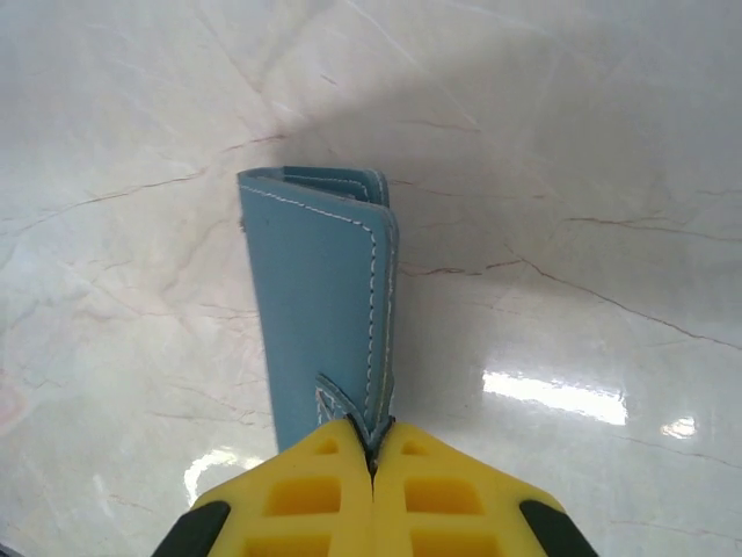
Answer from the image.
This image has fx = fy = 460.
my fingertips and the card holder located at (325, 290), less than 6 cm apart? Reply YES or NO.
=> YES
